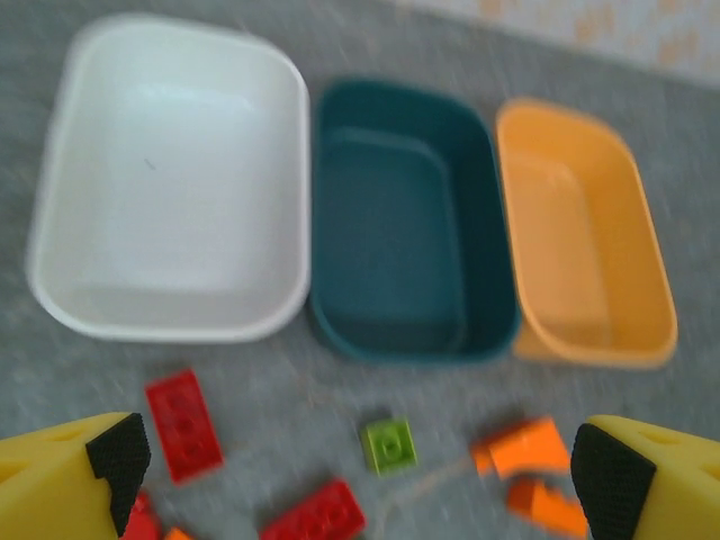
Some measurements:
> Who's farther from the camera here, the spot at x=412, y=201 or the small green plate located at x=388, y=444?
the spot at x=412, y=201
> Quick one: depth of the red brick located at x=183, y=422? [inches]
11.2 in
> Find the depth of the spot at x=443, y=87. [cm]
49.5 cm
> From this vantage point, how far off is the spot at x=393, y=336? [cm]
36.7 cm
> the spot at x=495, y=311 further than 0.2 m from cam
yes
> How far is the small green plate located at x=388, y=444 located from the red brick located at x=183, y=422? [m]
0.142 m
